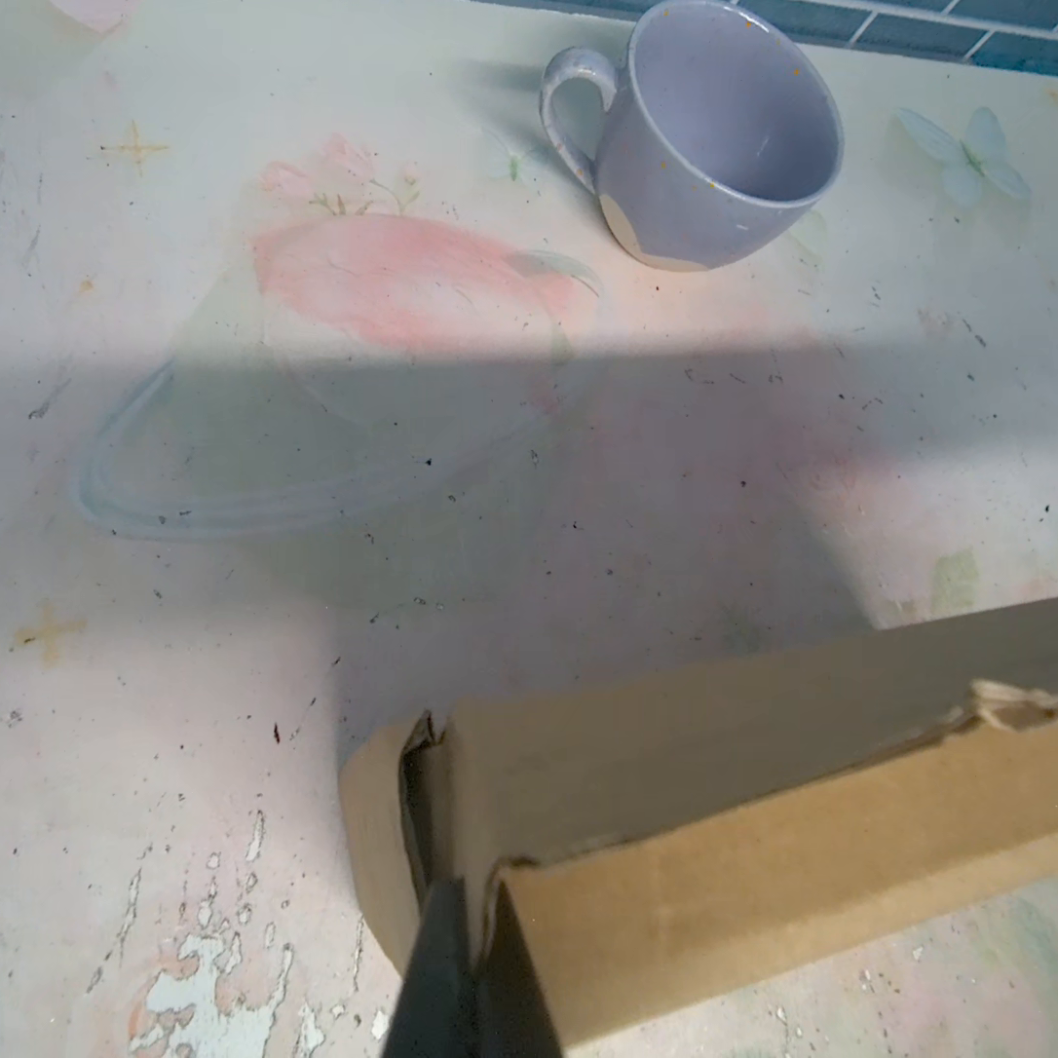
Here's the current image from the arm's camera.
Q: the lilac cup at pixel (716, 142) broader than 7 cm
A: Yes
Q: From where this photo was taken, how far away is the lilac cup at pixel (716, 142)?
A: 36.8 cm
